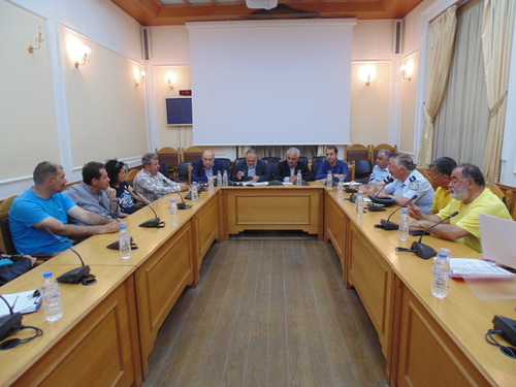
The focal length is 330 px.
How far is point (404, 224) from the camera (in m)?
2.317
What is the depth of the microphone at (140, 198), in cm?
275.7
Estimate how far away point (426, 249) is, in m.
2.018
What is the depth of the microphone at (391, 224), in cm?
261.8
